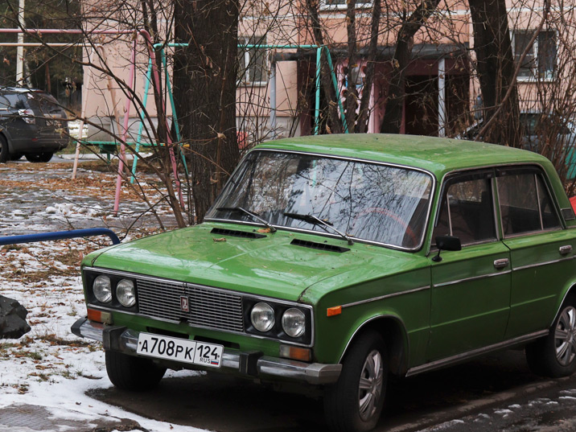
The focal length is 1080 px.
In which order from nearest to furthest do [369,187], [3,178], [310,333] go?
[310,333], [369,187], [3,178]

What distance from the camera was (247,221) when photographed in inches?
273

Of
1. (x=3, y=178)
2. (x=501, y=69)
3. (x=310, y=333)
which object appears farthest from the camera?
(x=3, y=178)

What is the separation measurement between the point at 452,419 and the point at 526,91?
7.21 meters

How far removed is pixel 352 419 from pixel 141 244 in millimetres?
1770

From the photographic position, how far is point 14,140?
26.7m

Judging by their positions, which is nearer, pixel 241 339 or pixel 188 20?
pixel 241 339

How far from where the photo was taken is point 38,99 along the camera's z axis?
10.5 metres

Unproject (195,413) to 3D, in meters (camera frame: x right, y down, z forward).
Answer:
(-0.55, 1.18, 6.50)

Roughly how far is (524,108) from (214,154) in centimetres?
440

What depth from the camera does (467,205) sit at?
698 cm

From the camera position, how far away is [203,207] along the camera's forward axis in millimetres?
10334

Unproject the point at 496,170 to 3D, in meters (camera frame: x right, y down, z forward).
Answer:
(1.44, -0.31, 7.38)

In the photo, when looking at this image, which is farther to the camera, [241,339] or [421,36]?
[421,36]

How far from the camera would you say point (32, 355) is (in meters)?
7.48

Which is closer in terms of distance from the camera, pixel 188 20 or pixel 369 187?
pixel 369 187

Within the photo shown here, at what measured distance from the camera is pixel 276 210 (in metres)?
6.91

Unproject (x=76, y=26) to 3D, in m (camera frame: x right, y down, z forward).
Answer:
(-2.35, -2.10, 11.90)

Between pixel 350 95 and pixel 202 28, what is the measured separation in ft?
7.94

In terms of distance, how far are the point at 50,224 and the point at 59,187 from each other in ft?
19.0

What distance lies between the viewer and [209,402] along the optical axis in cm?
675

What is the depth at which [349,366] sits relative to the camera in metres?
5.94

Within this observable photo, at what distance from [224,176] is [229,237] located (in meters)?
3.68
